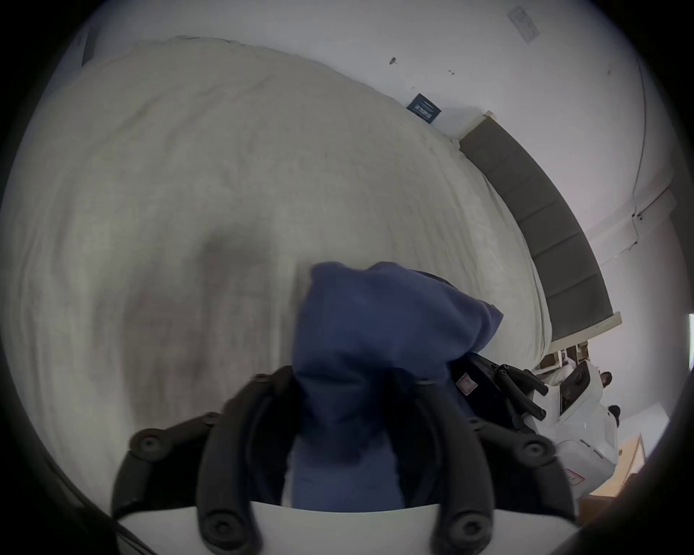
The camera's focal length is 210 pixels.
In the real scene, the surface at <395, 143> and the surface at <380, 425> are separated by 42.4 cm, point to point.
Looking through the camera, the surface at <395, 143> is about 33.4 cm away.
The surface at <214, 197> lies at roughly 12.0 cm from the camera.
Of the surface at <471, 231> and the surface at <457, 393>, the one nearer the lens is the surface at <457, 393>.
